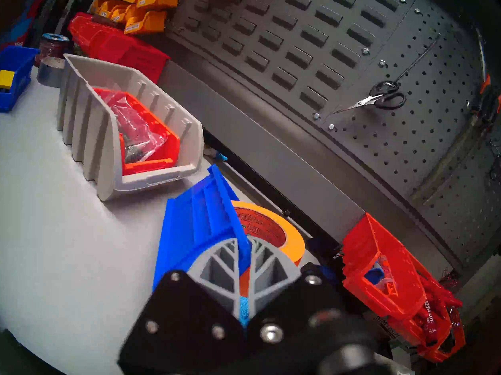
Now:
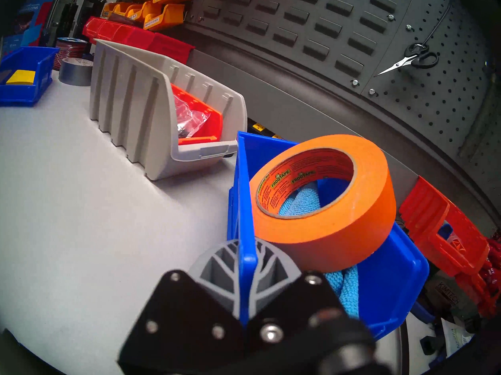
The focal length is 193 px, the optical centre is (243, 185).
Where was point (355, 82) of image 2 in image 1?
[316, 115]
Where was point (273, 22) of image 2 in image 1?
[248, 44]
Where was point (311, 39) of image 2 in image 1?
[280, 67]
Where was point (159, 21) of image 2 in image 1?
[139, 27]
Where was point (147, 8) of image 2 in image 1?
[131, 12]
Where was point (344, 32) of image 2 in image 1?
[314, 64]
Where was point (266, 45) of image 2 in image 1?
[238, 66]
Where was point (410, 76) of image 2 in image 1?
[373, 114]
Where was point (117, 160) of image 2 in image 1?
[73, 177]
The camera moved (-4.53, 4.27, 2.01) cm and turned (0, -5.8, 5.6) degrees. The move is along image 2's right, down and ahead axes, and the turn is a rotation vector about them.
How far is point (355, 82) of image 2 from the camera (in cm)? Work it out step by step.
In image 1: (316, 115)
Lens distortion: too large to triangulate
Estimated depth ≈ 33.4 cm
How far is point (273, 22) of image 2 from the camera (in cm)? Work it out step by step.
In image 1: (248, 44)
Lens distortion: too large to triangulate
Estimated depth ≈ 37.1 cm
